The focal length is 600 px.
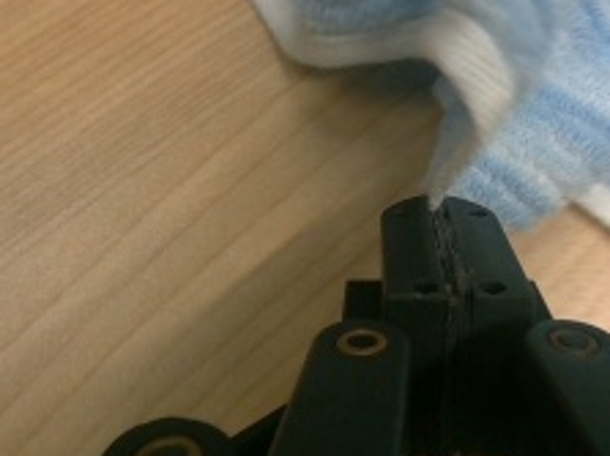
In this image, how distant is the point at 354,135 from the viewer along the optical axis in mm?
127

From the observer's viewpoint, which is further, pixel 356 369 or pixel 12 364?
pixel 12 364

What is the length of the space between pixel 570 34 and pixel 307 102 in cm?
6.3

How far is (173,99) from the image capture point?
0.129 m

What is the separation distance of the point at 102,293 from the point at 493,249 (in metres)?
0.076

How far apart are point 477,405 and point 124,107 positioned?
92 millimetres

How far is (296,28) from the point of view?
0.131 m

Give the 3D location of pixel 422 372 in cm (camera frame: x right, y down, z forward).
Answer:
(1.6, 2.0, 8.0)

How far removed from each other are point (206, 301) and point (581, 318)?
78 millimetres

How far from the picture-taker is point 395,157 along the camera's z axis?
119 millimetres

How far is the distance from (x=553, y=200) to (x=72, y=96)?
0.104 m

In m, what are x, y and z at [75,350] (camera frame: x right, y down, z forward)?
(-0.043, 0.024, 0.120)

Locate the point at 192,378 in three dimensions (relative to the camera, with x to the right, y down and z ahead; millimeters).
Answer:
(-21, 29, 118)

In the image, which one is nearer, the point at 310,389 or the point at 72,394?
the point at 310,389

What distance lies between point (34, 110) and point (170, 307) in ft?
0.164

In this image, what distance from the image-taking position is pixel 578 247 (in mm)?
123

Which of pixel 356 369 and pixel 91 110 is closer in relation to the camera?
pixel 356 369

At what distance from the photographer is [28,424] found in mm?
119

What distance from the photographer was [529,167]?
0.115 metres

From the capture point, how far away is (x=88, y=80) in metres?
0.130

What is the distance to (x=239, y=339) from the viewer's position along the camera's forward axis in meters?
0.120
